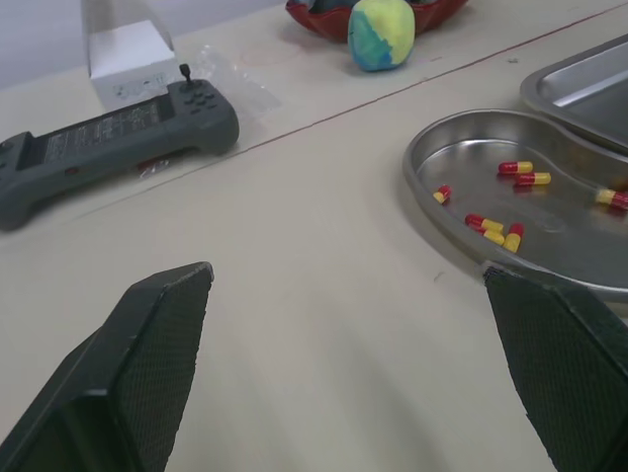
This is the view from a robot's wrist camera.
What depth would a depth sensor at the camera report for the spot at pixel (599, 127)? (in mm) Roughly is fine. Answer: About 250 millimeters from the camera.
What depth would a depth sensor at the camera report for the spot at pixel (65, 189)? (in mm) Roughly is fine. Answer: About 315 millimeters from the camera.
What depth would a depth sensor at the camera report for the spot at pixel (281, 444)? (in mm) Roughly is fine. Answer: About 158 millimeters from the camera.
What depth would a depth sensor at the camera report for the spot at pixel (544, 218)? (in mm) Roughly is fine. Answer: About 230 millimeters from the camera.
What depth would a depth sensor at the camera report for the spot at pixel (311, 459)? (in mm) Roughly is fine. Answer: About 152 millimeters from the camera.
